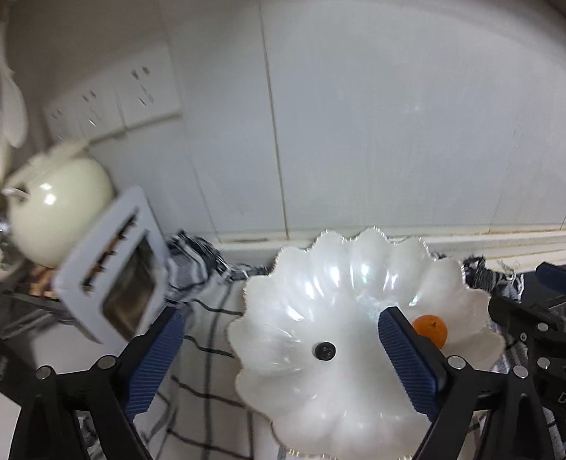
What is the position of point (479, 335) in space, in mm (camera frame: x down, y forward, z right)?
(111, 200, 213)

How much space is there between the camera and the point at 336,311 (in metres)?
0.301

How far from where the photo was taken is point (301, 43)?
214 millimetres

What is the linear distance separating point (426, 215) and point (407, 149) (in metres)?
0.108

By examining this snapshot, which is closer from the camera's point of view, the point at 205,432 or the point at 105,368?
the point at 105,368

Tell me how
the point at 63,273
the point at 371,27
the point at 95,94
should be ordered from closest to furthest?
the point at 63,273
the point at 371,27
the point at 95,94

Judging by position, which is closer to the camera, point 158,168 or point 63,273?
point 63,273

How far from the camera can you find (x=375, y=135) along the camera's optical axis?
0.884ft

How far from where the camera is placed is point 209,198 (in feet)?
1.111

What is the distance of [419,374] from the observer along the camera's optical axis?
6.9 cm

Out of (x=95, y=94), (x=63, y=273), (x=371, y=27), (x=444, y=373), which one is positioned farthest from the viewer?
(x=95, y=94)

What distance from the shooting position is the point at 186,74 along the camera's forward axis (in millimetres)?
237

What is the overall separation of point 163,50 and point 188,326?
33.2 cm

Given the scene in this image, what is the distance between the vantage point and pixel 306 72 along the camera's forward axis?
0.767 feet

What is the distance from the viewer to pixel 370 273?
0.324 meters

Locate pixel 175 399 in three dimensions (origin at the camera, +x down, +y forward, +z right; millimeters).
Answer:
(186, 221, -119)

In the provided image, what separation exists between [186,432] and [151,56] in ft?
1.363

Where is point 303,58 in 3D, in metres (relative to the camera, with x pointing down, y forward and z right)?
(-0.177, 0.224, 0.021)

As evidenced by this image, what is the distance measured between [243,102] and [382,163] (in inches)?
6.94

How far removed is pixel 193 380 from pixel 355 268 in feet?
0.801

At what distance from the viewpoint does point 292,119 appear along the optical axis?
0.268 m

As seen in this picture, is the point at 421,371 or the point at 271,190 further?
the point at 271,190

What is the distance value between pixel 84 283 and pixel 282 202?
10.10 inches
